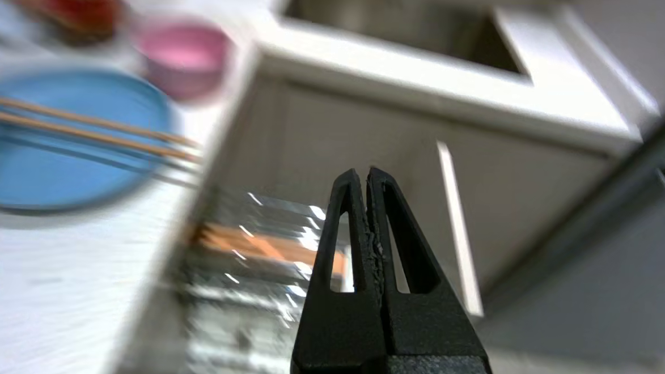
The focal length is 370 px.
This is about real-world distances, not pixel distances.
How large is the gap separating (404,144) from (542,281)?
0.515 meters

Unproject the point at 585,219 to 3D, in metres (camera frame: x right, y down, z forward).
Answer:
(0.539, 0.069, 0.780)

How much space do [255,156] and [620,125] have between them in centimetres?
68.2

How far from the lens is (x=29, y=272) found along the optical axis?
28.5cm

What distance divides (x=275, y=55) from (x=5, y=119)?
0.362 m

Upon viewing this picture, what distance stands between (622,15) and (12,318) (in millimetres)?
1028

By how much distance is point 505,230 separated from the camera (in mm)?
889

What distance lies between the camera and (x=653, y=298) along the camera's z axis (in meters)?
0.892

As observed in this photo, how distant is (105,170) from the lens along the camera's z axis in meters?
0.365

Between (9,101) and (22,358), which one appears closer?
(22,358)

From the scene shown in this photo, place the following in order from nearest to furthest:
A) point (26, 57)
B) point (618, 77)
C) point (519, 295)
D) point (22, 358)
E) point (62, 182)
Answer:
point (22, 358) < point (62, 182) < point (26, 57) < point (618, 77) < point (519, 295)

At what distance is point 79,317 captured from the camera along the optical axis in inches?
10.61

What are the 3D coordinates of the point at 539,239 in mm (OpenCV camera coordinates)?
(513, 132, 910)

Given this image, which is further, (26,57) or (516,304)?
(516,304)

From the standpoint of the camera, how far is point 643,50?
0.659 metres

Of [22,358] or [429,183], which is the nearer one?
[22,358]

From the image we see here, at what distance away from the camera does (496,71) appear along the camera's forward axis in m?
0.850

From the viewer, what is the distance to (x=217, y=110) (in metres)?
0.474

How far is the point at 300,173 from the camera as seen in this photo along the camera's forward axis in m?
0.790

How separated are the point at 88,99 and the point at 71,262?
8.72 inches

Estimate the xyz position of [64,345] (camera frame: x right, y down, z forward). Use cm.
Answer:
(-19.0, 11.3, 25.5)

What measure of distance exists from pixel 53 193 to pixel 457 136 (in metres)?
0.618

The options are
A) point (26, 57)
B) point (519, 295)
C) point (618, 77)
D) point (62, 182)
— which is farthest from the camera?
point (519, 295)
